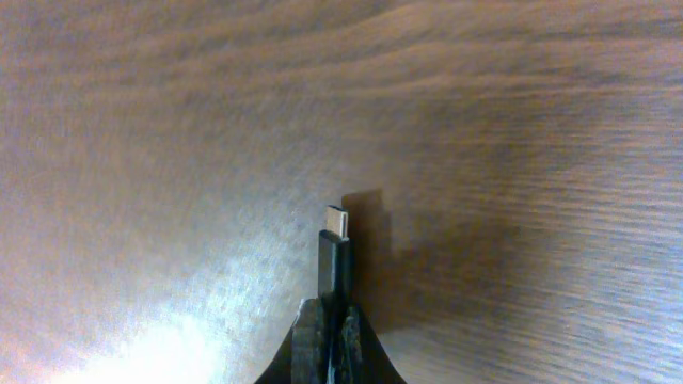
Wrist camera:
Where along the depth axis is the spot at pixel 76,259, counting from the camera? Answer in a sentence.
Looking through the camera, the spot at pixel 76,259 is about 181 millimetres away.

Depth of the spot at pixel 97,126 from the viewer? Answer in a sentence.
The spot at pixel 97,126 has a depth from the camera of 143 millimetres.

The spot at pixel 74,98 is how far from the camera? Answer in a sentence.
The spot at pixel 74,98 is at a depth of 147 millimetres.

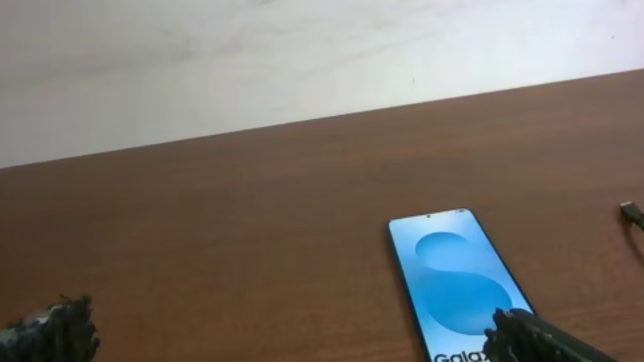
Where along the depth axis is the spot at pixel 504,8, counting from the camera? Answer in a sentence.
Looking through the camera, the spot at pixel 504,8 is about 564 millimetres away.

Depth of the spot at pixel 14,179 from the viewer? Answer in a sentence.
The spot at pixel 14,179 has a depth from the camera of 599 millimetres.

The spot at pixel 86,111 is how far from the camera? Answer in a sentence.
The spot at pixel 86,111 is at a depth of 607 millimetres.

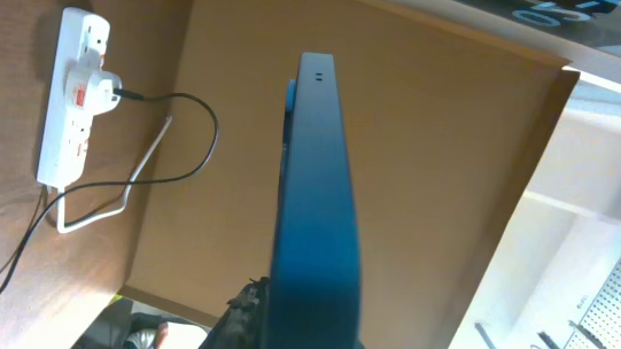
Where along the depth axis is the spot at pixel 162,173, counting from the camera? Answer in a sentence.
Looking through the camera, the spot at pixel 162,173 is about 853 millimetres away.

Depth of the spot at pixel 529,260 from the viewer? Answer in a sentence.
The spot at pixel 529,260 has a depth from the camera of 2411 millimetres.

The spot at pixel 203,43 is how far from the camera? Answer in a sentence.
The spot at pixel 203,43 is at a depth of 783 millimetres.

